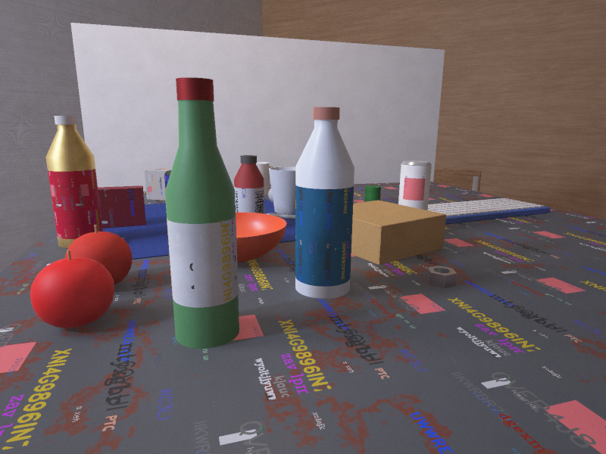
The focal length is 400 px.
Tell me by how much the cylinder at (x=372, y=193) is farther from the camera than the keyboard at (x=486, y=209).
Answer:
143 millimetres
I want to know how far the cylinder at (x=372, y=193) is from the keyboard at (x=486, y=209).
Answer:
275 millimetres
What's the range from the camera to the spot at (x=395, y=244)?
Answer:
595 millimetres
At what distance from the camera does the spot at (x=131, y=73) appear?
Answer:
1136 millimetres
